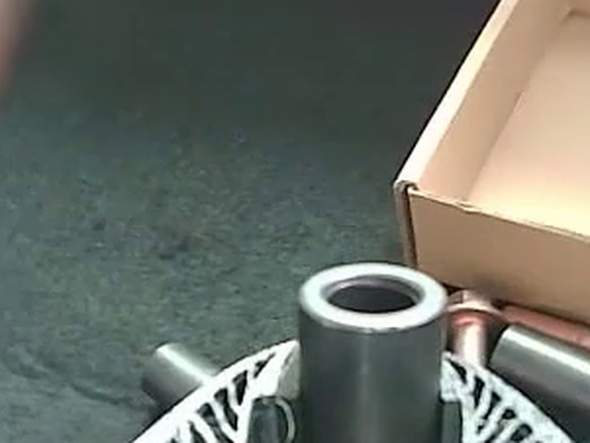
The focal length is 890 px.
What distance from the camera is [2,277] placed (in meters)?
0.31

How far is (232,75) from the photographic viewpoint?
0.36 metres

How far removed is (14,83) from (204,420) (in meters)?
0.30

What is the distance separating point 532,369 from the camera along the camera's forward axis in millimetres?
231

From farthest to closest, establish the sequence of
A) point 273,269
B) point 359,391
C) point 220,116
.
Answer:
point 220,116 → point 273,269 → point 359,391

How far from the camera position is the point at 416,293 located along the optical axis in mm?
118

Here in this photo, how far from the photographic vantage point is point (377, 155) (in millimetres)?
318

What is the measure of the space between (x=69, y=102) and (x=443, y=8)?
15.7cm

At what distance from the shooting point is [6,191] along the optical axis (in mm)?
340

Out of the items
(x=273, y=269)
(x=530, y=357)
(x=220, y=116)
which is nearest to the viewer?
(x=530, y=357)

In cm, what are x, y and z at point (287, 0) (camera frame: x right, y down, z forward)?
(-0.3, -9.6, 39.2)

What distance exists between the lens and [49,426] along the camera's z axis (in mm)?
271

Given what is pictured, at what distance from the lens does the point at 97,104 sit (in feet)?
1.20

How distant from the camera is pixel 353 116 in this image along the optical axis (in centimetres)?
33.4

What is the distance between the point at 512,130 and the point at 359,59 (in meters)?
0.08

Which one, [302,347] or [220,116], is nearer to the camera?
[302,347]

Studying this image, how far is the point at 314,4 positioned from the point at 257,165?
3.84 inches

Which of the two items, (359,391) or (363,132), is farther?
(363,132)

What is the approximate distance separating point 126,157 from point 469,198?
131 millimetres

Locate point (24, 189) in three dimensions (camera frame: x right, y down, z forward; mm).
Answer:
(-98, -12, 339)

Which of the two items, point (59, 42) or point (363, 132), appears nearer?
point (363, 132)

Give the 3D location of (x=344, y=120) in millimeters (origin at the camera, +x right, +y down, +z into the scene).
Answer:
(18, -38, 333)

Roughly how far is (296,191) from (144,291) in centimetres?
6.2
